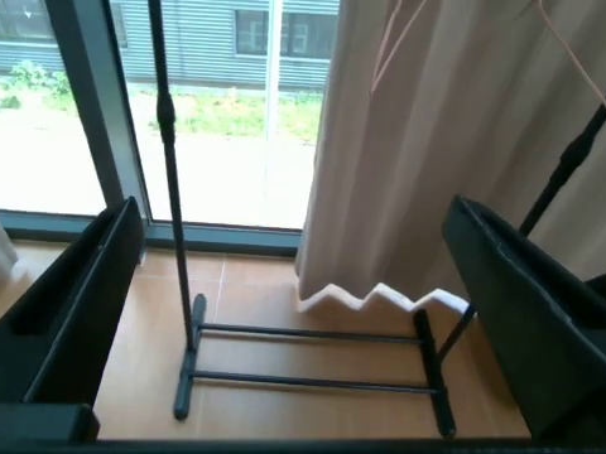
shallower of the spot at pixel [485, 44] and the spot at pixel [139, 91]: The spot at pixel [485, 44]
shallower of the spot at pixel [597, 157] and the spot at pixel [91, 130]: The spot at pixel [597, 157]
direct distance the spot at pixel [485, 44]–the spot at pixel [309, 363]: 1.0 m
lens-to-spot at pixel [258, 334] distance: 1.3 m
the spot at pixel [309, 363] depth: 1.3 m
